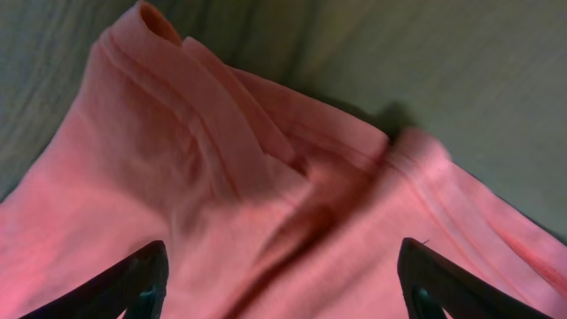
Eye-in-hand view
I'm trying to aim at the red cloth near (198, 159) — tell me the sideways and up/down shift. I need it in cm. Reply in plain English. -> Jog 2.7 cm left and 3.1 cm up.
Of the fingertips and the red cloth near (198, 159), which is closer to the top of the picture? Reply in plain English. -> The red cloth near (198, 159) is closer to the top edge than the fingertips.
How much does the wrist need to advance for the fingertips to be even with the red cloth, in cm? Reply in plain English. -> Estimated 1.5 cm.
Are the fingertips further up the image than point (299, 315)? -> Yes.
